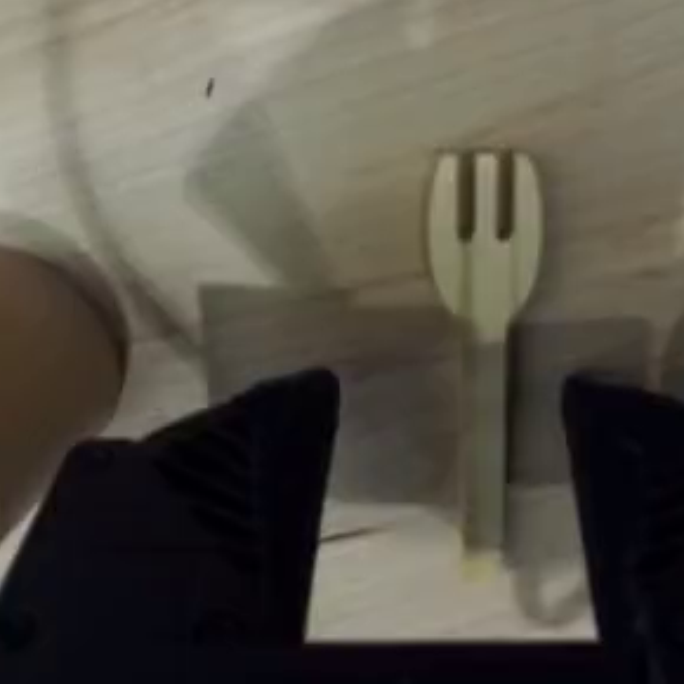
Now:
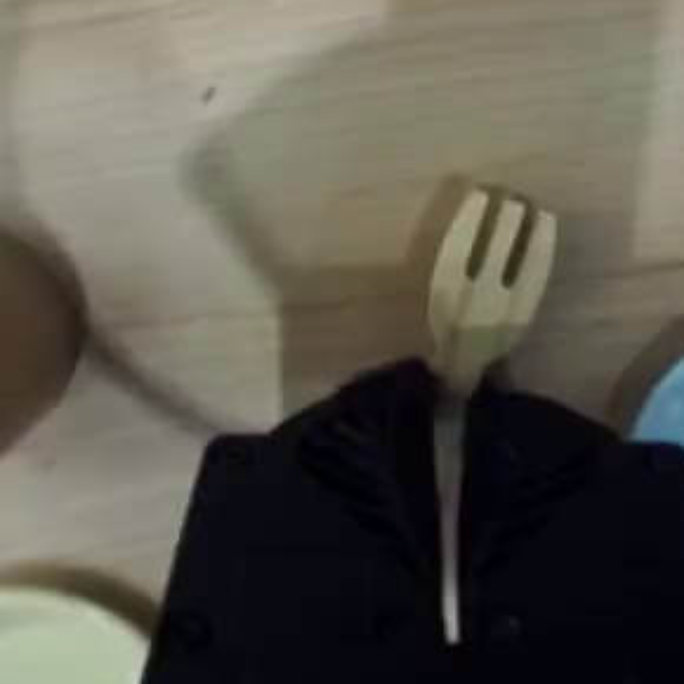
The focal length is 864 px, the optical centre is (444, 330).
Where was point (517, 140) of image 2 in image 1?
[530, 89]
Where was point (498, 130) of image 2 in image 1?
[508, 81]
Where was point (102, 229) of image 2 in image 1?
[126, 240]
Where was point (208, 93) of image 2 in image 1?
[209, 86]
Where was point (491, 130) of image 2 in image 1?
[500, 83]
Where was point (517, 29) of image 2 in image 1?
out of view
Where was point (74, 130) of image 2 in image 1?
[83, 144]
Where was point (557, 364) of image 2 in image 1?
[606, 321]
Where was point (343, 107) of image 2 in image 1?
[342, 81]
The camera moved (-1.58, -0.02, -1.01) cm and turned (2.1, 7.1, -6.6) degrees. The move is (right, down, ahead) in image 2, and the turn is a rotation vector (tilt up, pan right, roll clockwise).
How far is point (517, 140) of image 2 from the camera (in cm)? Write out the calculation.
Same point in image 1: (530, 89)
Lens distortion: small
Without the rotation = (530, 89) rotated by (-2.1, -7.1, 6.6) degrees = (447, 129)
Shift in x = 447 - 517 = -70 px
Pixels from centre = 447 - 444 = 3 px
Depth = (focal length × move right - pixels from centre × move ahead) / shift = (864 × (-1.58) - 3 × (-1.01)) / (-70) = (-1365.12 - (-3.03)) / (-70) = -1362.09 / (-70) = 19.5 cm
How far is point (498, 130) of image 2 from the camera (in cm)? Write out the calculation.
Same point in image 1: (508, 81)
Lens distortion: small
Without the rotation = (508, 81) rotated by (-2.1, -7.1, 6.6) degrees = (427, 118)
Shift in x = 427 - 498 = -71 px
Pixels from centre = 427 - 444 = -17 px
Depth = (focal length × move right - pixels from centre × move ahead) / shift = (864 × (-1.58) - (-17) × (-1.01)) / (-71) = (-1365.12 - 17.17) / (-71) = -1382.29 / (-71) = 19.5 cm
